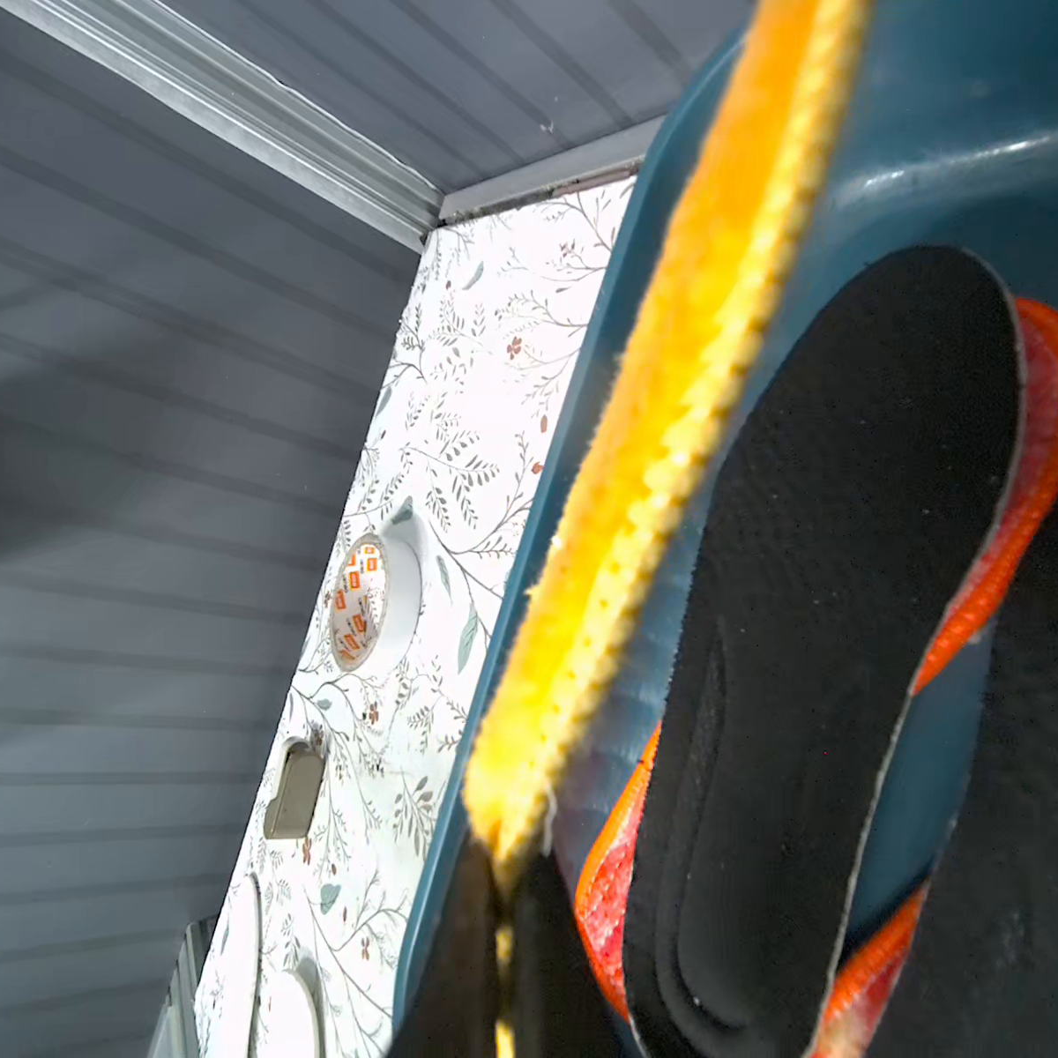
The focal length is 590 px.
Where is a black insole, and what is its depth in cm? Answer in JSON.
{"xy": [866, 472], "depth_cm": 15.8}
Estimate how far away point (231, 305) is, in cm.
51.5
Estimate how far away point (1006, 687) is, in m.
0.127
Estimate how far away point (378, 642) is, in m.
0.379
